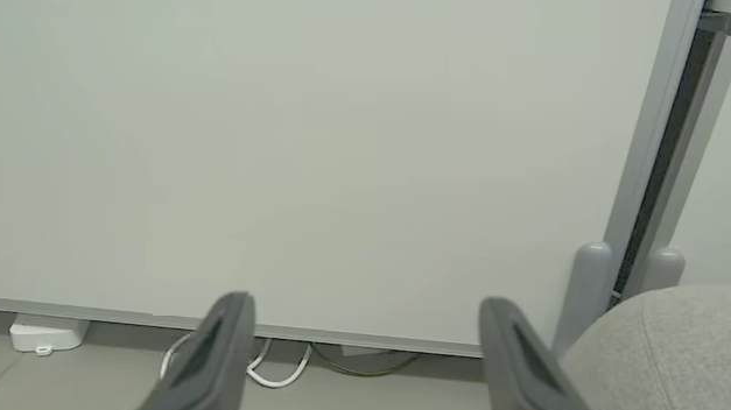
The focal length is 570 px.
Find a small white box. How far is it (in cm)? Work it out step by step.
Position in the image: (42, 336)
Edges: (9, 332), (83, 339)
Size in pixels = √((83 - 9)² + (339 - 332)²) = 74 px
Real size ≈ 10.0 cm
Distance = focal length · real size / size in pixels = 570 · 10.0 / 74 = 77.0 cm
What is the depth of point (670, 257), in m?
0.635
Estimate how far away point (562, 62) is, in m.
0.545
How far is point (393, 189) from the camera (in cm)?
63.2
